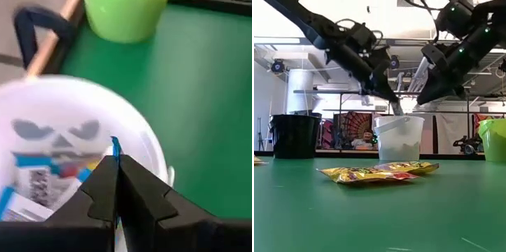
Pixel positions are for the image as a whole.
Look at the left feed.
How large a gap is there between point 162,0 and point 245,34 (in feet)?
0.51

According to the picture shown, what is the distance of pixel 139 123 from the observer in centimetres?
18.3

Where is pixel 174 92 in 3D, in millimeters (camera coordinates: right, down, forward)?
(61, -43, 351)

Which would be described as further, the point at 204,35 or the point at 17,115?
the point at 204,35

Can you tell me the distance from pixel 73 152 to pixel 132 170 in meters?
0.18

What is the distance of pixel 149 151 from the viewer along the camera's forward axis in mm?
177

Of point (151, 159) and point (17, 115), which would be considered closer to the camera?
point (151, 159)

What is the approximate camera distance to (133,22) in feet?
1.18

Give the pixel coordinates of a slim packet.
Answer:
[116,148]

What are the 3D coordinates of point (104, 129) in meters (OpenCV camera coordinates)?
(-0.018, 0.003, 0.221)

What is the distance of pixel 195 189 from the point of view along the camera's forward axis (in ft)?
0.93

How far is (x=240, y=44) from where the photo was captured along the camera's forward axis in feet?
1.35

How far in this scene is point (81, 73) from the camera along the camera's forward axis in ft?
1.16

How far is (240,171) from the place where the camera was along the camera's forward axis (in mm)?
299

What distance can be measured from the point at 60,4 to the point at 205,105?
1.76 m

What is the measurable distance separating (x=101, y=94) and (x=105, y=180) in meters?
0.12

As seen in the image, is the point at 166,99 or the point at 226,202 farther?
the point at 166,99

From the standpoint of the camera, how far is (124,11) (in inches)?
13.40
